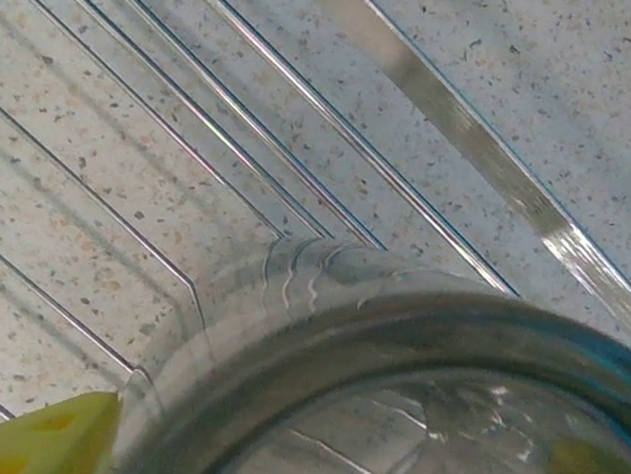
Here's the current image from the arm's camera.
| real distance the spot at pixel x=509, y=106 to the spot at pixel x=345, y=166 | 0.078 m. |
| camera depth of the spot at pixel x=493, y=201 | 0.233 m. |
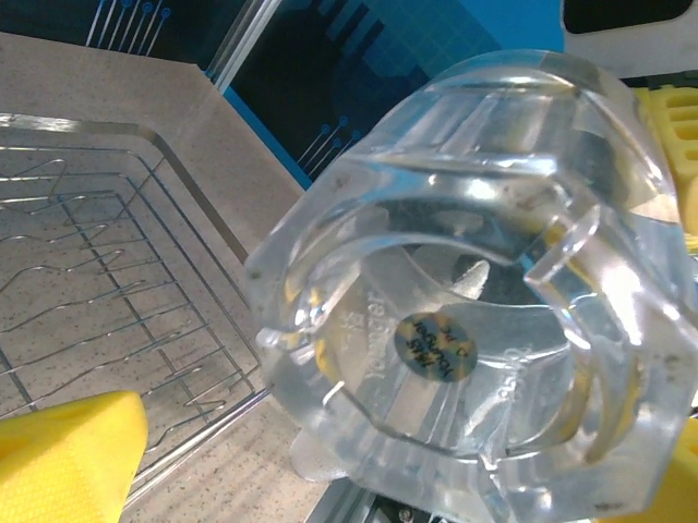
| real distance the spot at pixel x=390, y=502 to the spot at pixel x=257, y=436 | 0.178 m. |
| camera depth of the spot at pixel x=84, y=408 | 0.082 m. |
